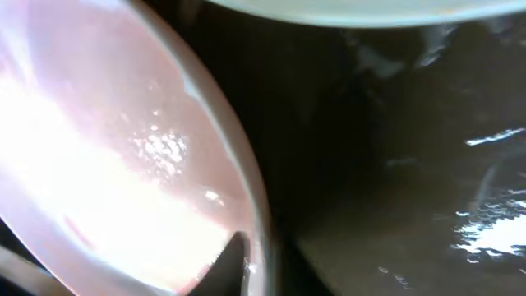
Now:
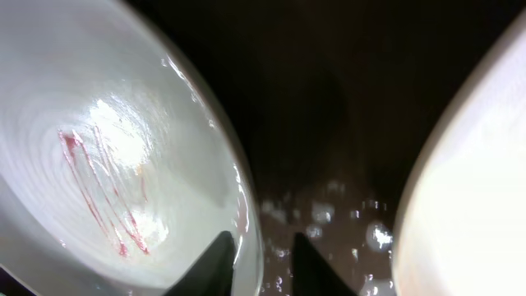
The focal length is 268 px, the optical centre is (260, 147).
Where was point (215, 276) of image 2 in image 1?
on the gripper
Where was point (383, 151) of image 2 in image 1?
moved
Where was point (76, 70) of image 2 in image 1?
out of view
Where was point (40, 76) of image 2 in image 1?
out of view
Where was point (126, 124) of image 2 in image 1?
out of view
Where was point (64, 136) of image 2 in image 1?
out of view
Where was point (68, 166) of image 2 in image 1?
out of view
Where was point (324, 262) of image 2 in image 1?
on the gripper
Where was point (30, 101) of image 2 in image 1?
out of view
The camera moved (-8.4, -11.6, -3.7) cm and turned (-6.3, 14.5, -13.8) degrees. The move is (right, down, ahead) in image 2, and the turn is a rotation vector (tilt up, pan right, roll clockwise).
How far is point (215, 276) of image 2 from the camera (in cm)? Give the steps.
Match in image 1: it moves with the camera, so can't triangulate
Depth by eye: about 6.5 cm
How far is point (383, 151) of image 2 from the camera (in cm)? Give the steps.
Match in image 1: it moved, so can't triangulate
Depth by eye: about 8.4 cm
